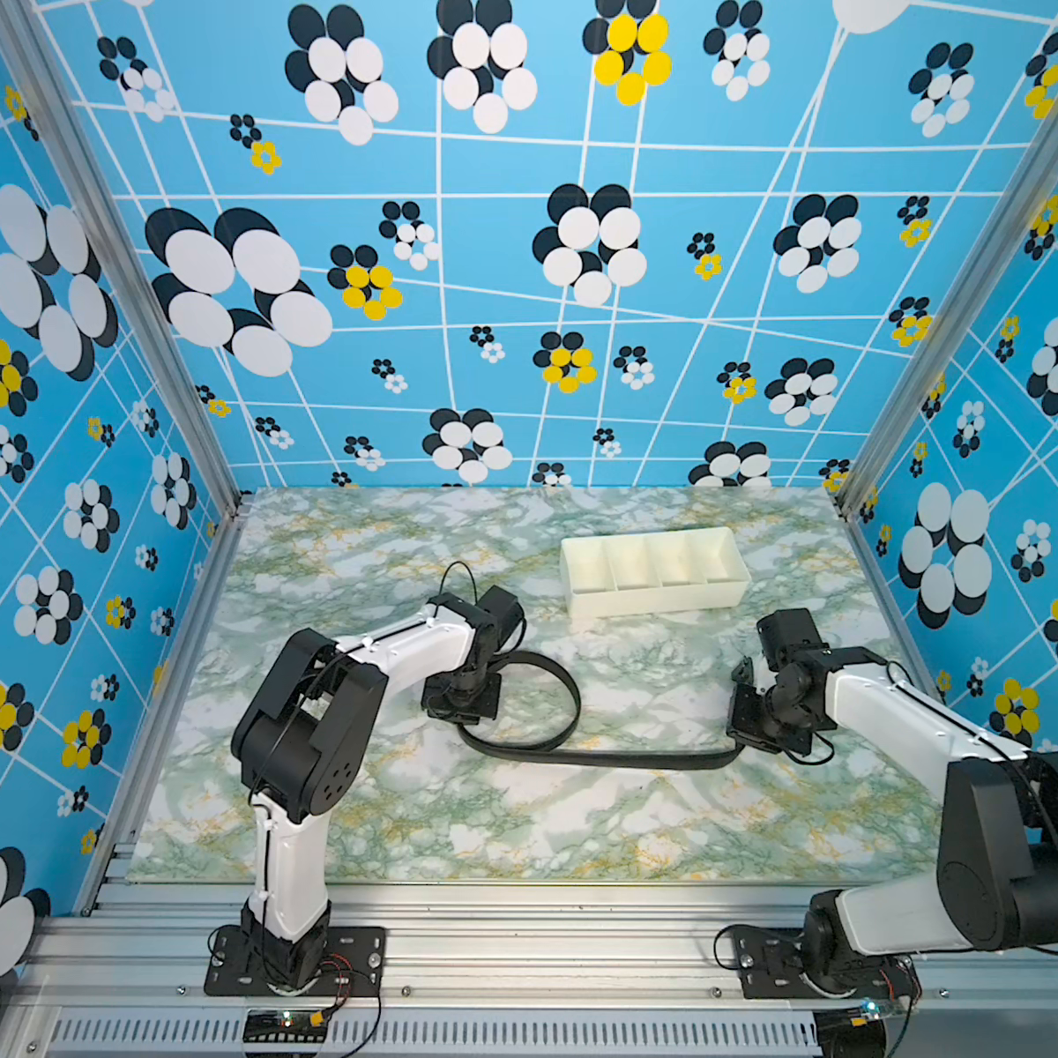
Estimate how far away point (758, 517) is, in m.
1.208
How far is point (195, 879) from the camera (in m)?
0.816
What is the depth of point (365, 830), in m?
0.852
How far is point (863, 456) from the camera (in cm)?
117.8
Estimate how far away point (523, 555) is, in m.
1.154
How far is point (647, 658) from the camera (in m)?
1.016
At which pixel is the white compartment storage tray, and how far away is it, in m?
(665, 570), 1.119 m
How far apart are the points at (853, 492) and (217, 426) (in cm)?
117.2
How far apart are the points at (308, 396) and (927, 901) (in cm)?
104.2
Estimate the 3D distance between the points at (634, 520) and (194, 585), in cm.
80.3
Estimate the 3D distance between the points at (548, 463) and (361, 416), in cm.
35.2
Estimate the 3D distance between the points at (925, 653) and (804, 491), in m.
0.352
